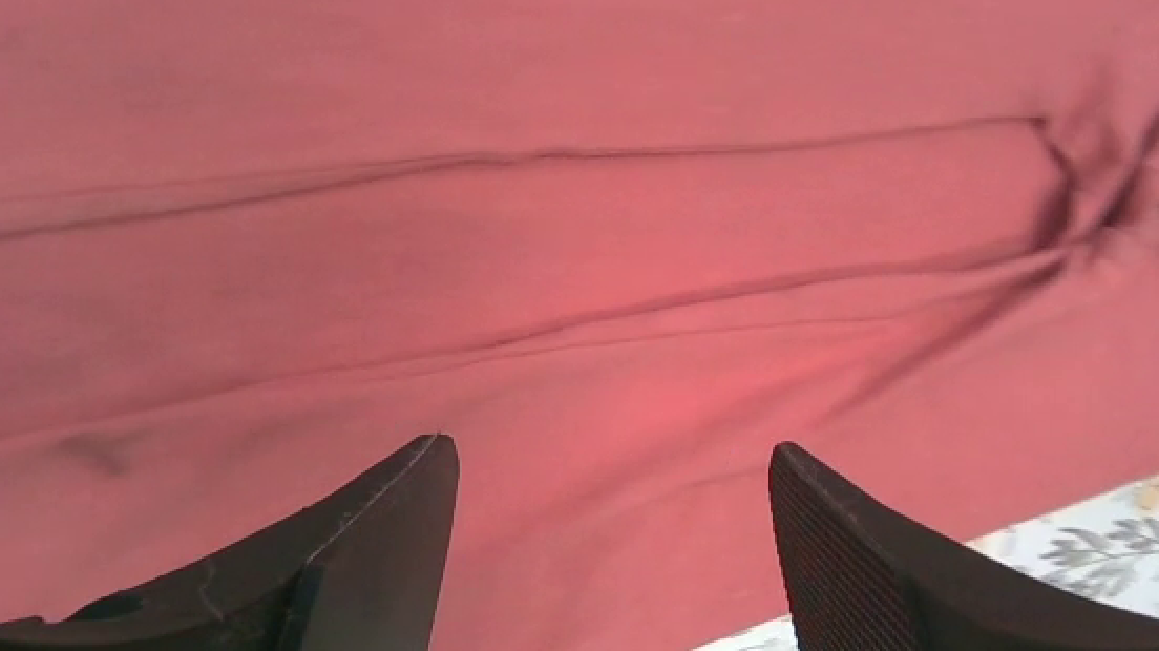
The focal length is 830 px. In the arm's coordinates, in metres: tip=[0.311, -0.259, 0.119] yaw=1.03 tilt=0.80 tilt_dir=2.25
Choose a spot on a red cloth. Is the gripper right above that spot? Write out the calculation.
Red cloth: at (618, 169)
Where the gripper would land: (496, 378)
Error right in the image ≈ 0.037 m
Error up in the image ≈ 0.061 m
Image right, in the arm's axes = (cos(yaw), sin(yaw)) = (cos(1.03), sin(1.03)) = (0.515, 0.857)
Image up, in the arm's axes = (-sin(yaw), cos(yaw)) = (-0.857, 0.515)
Move = error right · image right + error up · image up = 0.037 · (0.515, 0.857) + 0.061 · (-0.857, 0.515) = (-0.033, 0.063) m
New position = tip + move = (0.311, -0.259) + (-0.033, 0.063) = (0.278, -0.196) m
Distance to move = √((-0.033)² + 0.063²) = 0.071 m
Lined up (within 0.02 m)? 0.071 ≥ 0.02, so no
